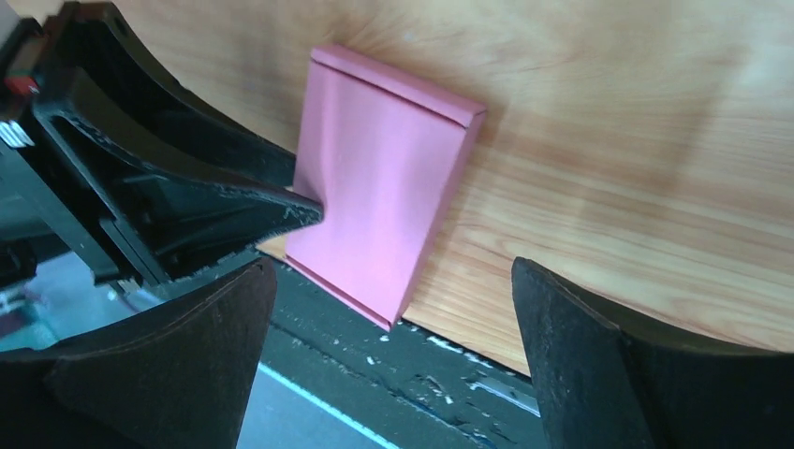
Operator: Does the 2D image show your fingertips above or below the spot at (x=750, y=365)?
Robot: above
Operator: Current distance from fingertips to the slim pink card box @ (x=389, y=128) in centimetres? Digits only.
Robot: 7
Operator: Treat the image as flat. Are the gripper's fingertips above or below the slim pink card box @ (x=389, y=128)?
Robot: below
